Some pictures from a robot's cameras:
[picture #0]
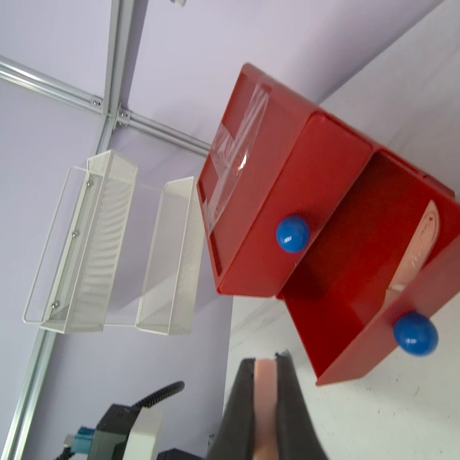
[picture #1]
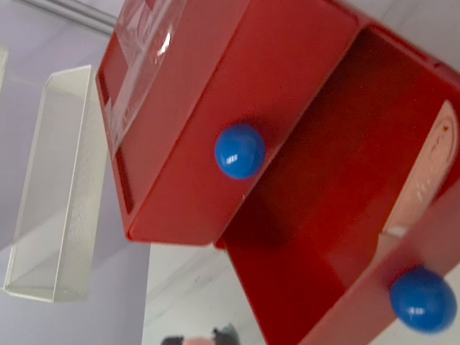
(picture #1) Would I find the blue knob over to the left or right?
right
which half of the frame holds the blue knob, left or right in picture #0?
right
